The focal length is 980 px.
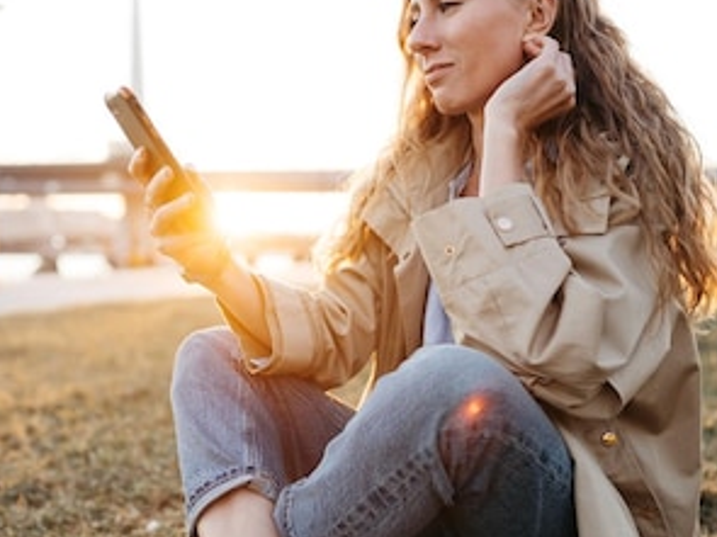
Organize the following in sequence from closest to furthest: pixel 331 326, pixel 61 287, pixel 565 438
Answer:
pixel 565 438, pixel 331 326, pixel 61 287

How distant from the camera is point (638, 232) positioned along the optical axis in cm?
182

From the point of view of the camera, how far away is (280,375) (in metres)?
2.00

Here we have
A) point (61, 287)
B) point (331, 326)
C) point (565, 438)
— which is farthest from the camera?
point (61, 287)

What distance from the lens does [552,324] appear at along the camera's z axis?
1668mm

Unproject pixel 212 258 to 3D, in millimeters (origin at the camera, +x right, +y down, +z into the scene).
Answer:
(-283, -18, 1905)

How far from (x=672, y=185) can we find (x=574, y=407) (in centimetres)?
50

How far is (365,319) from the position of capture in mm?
2130

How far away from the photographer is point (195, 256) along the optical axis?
1896 mm

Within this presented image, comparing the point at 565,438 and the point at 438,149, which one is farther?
the point at 438,149

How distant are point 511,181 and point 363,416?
538 mm

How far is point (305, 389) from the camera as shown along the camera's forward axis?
6.66ft

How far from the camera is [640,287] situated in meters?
1.74

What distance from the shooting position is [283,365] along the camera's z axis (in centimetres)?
196

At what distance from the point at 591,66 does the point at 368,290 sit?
2.17 feet

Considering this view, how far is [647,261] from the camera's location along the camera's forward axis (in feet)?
5.87

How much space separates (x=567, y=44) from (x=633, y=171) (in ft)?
1.14

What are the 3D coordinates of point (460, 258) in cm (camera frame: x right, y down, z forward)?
(18, -2, 177)

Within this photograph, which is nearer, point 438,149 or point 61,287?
point 438,149

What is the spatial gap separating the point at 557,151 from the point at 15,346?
281 inches

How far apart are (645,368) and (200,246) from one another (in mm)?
852

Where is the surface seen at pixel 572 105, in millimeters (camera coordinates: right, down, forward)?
(418, -317, 1937)

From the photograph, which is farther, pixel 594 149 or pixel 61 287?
pixel 61 287
